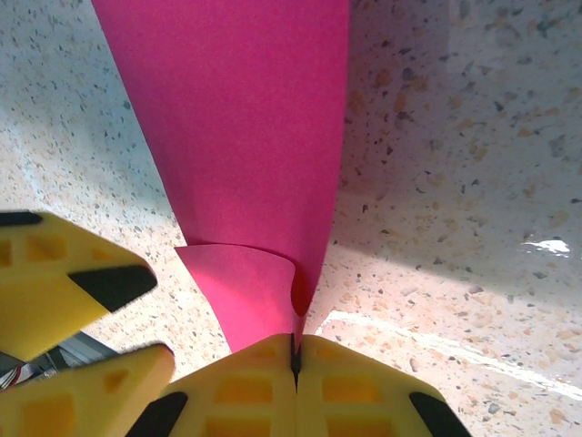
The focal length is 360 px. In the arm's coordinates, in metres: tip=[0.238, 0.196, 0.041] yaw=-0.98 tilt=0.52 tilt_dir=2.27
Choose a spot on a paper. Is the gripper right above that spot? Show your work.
Paper: at (235, 82)
Where the gripper would land: (348, 280)
Offset right in the image: about -0.032 m
Offset up in the image: about 0.061 m
Image right, in the arm's axes = (cos(yaw), sin(yaw)) = (cos(-0.98), sin(-0.98)) = (0.557, -0.830)
Image up, in the arm's axes = (-sin(yaw), cos(yaw)) = (0.830, 0.557)
Move = offset right * image right + offset up * image up = -0.032 * (0.557, -0.830) + 0.061 * (0.830, 0.557) = (0.033, 0.061) m
New position = tip + move = (0.238, 0.196) + (0.033, 0.061) = (0.271, 0.257) m
Distance to move = sqrt(0.033^2 + 0.061^2) = 0.069 m
Lined up (within 0.02 m)? 0.069 >= 0.02, so no
